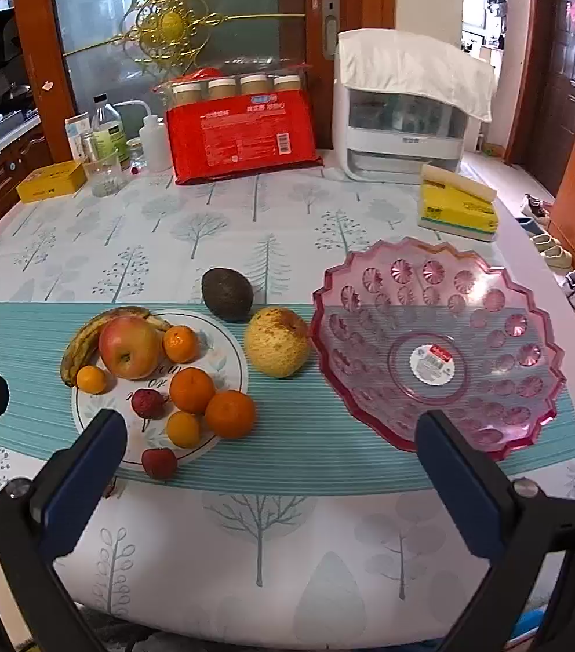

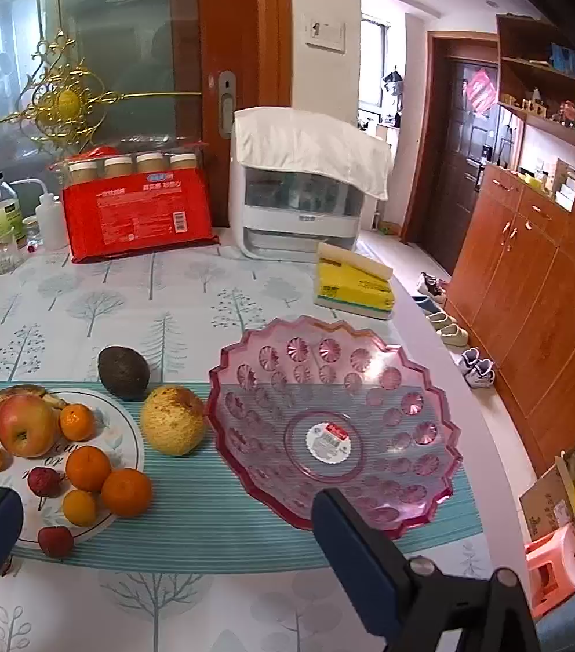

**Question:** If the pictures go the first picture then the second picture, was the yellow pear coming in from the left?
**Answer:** no

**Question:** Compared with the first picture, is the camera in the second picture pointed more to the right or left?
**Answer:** right

